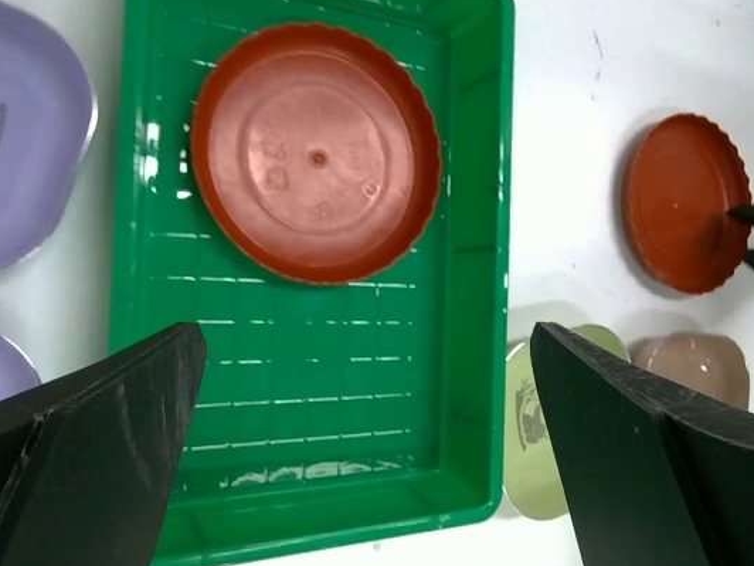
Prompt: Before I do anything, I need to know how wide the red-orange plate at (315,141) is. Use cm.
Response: Approximately 17.4 cm.

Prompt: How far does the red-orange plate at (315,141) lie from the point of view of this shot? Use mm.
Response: Approximately 381 mm.

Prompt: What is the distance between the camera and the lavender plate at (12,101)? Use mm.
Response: Approximately 311 mm.

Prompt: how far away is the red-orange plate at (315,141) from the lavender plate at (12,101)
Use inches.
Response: Approximately 7.0 in.

